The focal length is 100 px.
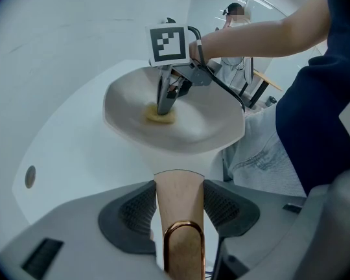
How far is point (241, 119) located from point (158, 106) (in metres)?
0.192

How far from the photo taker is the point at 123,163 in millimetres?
208

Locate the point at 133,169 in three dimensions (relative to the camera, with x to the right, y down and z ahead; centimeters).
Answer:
(-9.2, 6.6, 20.4)

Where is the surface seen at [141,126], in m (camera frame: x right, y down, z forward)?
(-0.085, -0.034, 0.242)

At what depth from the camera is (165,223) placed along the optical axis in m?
0.072

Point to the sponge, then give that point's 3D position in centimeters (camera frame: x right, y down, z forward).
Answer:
(160, 116), at (-3.7, -5.9, 24.4)

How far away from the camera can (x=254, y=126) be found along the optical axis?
0.182 metres

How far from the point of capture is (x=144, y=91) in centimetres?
28.1

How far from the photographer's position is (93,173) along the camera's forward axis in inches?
7.13

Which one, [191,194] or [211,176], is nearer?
[191,194]

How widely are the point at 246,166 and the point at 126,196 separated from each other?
20.3 centimetres

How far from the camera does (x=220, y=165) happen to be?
226 millimetres

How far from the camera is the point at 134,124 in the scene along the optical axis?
0.775ft

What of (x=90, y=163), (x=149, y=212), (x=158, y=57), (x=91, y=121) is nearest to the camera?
(x=149, y=212)

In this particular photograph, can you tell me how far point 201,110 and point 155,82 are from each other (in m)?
0.175

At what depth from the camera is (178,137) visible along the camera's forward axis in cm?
24.1

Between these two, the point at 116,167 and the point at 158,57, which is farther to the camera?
the point at 116,167

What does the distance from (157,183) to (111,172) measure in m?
0.158
